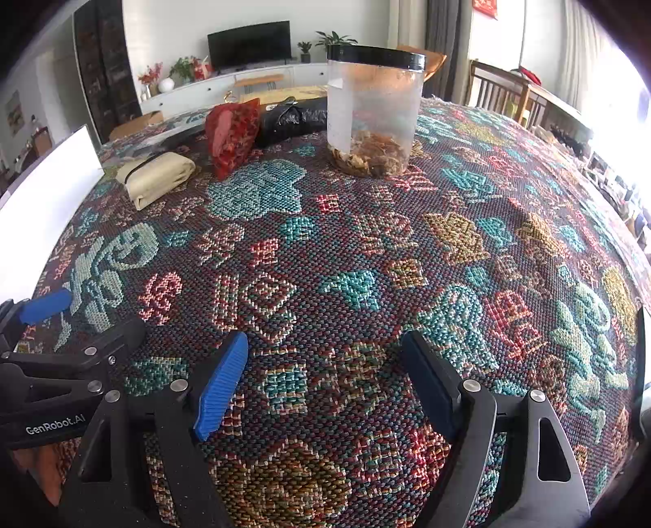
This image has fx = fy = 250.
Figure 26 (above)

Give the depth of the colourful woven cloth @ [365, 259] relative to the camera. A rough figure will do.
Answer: About 15 cm.
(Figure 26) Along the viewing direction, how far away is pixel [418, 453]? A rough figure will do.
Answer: Depth: 8 cm.
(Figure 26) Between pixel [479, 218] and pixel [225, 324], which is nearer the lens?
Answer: Pixel [225, 324] is nearer.
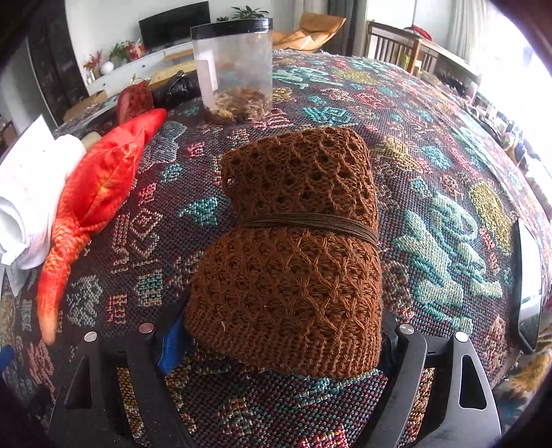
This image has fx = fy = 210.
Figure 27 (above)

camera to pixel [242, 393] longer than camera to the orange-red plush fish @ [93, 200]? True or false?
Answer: false
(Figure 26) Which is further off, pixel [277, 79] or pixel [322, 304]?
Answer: I'd go with pixel [277, 79].
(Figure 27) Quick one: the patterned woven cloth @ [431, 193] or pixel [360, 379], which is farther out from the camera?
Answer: It's the patterned woven cloth @ [431, 193].
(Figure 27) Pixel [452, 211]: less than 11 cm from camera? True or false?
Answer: false
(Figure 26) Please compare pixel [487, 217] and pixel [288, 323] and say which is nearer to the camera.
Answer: The closer one is pixel [288, 323].
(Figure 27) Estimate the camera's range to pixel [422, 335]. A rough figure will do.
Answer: Around 6 cm.
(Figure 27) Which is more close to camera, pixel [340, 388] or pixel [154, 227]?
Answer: Pixel [340, 388] sits closer.
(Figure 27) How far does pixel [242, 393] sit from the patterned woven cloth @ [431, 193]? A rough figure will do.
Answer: The distance is about 21 cm.
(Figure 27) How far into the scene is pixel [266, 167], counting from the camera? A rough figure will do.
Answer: 9 cm, roughly.
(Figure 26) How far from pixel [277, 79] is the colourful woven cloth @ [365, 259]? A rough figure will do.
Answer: I get 256 cm.
